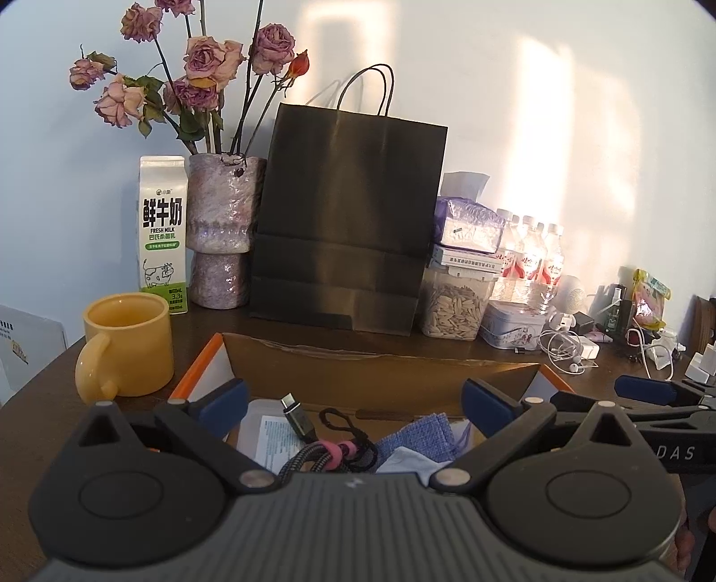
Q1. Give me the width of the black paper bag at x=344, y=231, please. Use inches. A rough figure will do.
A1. Looks like 10 inches.

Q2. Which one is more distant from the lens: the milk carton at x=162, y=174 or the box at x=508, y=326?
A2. The more distant is the box.

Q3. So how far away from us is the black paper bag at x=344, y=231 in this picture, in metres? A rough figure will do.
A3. It's about 0.48 metres away.

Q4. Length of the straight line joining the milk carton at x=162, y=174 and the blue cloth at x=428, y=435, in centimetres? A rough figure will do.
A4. It's about 45 centimetres.

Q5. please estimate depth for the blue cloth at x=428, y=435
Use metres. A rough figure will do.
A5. Looks like 0.19 metres.

